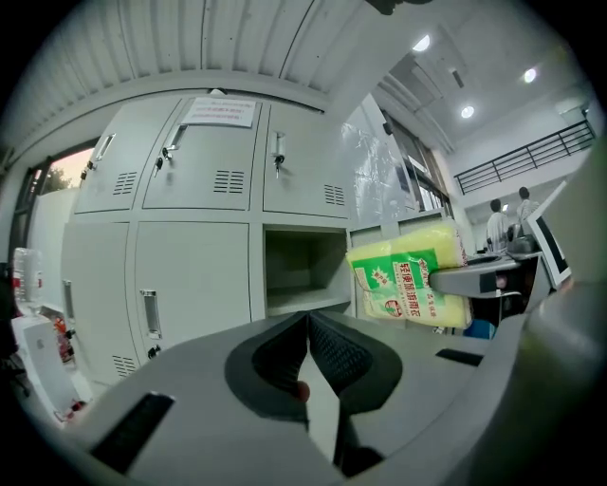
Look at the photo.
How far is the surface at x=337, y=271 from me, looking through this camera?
In this image, the depth of the surface at x=337, y=271 is roughly 0.537 m.
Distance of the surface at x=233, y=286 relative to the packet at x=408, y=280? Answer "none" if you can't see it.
Measured point to point, the packet at x=408, y=280 and the surface at x=233, y=286 are 0.303 m apart.
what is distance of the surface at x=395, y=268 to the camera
Judging by eye, the surface at x=395, y=268 is 0.170 m from the camera.
